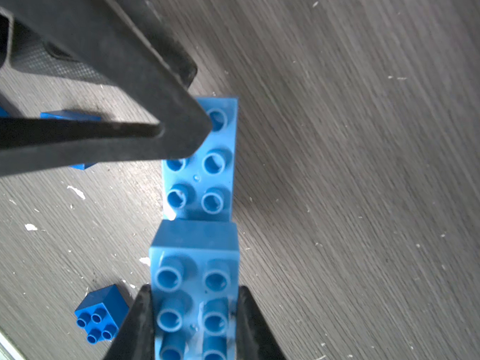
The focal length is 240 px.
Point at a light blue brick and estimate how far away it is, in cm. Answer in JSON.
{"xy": [195, 248], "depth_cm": 7.9}
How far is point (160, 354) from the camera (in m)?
0.08
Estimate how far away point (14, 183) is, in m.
0.20
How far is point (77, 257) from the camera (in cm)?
20.2
